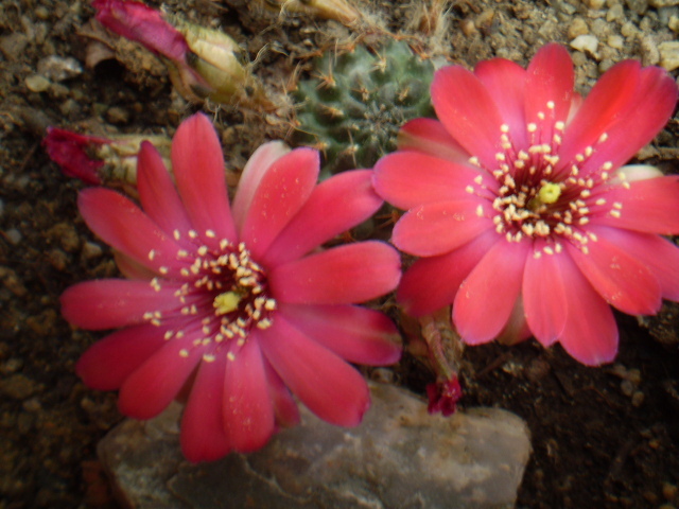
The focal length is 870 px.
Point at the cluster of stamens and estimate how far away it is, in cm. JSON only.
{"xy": [545, 190], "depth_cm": 12.0}
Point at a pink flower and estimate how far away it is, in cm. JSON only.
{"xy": [237, 293], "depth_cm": 12.3}
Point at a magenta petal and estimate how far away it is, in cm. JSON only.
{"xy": [338, 275], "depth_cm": 11.1}
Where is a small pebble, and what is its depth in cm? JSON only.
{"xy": [59, 68], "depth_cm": 14.8}
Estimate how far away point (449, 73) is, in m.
0.114
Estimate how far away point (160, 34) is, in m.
0.121
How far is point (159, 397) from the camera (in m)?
0.118
